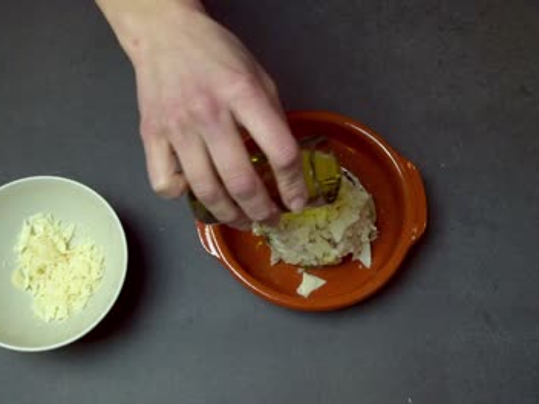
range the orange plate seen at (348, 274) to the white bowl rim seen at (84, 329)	20.0 centimeters
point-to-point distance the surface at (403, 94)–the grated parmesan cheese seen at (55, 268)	30.9 centimeters
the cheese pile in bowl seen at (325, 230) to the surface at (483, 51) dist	21.4 centimeters
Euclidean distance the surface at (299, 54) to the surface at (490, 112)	16.3 centimeters
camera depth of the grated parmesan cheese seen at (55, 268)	75.0 centimeters
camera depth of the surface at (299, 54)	81.9 centimeters
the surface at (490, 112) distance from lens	78.7 centimeters
